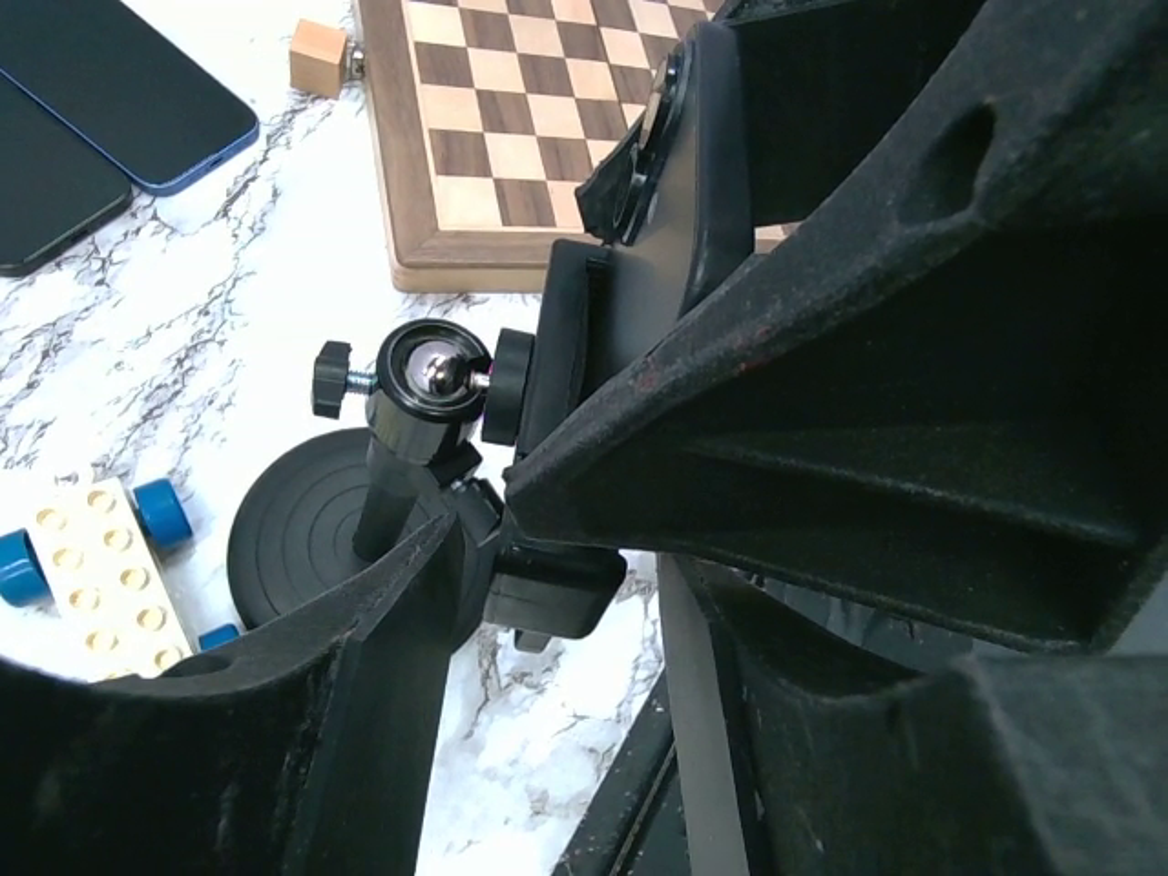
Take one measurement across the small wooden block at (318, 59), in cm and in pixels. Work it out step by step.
Real span ≈ 2.8 cm
Edge pixels: (289, 52), (345, 66)
Span in pixels = √((345 - 289)² + (66 - 52)²) = 58 px
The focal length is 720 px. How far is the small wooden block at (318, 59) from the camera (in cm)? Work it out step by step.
Depth = focal length × real span / span in pixels = 720 × 2.8 / 58 = 34.8 cm
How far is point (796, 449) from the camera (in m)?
0.084
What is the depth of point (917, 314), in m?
0.066
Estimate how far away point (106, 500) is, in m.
0.260
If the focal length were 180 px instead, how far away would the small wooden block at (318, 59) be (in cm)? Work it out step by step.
Depth = focal length × real span / span in pixels = 180 × 2.8 / 58 = 8.7 cm
